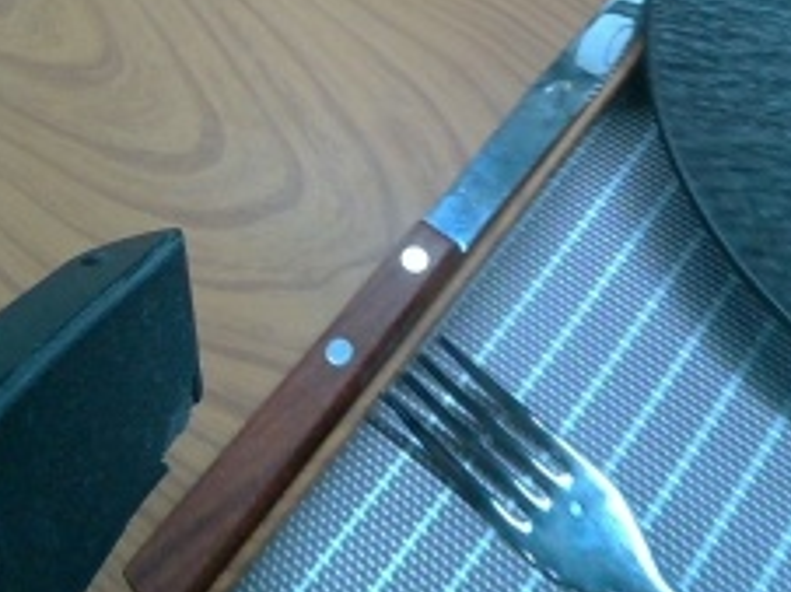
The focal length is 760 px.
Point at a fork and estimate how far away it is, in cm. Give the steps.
Pixel: (540, 488)
Edges: (516, 546), (590, 463)
Size in the image = sqrt((590 - 516)^2 + (546 - 463)^2) = 111 px
True size ≈ 2.4 cm
Depth = focal length * true size / size in the image = 760 * 2.4 / 111 = 16.4 cm
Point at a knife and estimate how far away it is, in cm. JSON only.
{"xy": [400, 317], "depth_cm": 17.3}
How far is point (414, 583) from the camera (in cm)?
16.1
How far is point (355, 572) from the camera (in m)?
0.16
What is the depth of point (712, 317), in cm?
18.2
